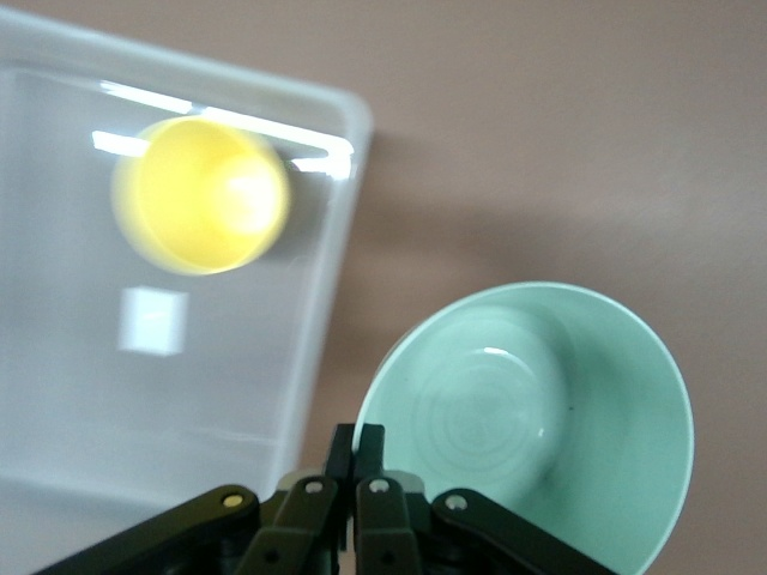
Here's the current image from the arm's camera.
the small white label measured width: 4.7 cm.
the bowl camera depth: 20.6 cm.
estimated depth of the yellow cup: 30.0 cm.
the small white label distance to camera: 32.8 cm.
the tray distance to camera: 33.8 cm.
